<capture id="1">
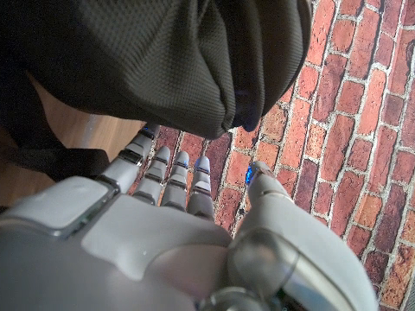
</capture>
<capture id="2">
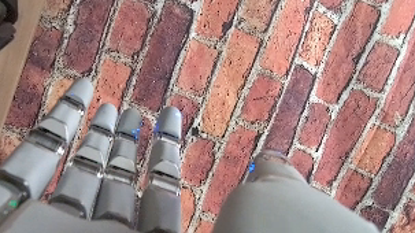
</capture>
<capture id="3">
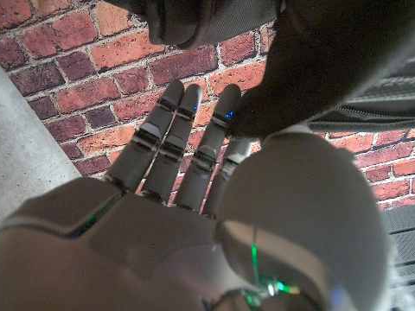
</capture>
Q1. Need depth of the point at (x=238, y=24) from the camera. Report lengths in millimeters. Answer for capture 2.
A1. 603 mm

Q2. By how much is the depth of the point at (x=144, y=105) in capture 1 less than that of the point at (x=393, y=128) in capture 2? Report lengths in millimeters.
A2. 641 mm

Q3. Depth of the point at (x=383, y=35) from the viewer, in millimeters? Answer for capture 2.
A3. 692 mm

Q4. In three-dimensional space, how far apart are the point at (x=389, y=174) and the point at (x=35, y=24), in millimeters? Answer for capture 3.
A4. 1135 mm

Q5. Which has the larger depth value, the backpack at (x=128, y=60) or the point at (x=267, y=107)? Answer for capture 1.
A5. The point at (x=267, y=107)

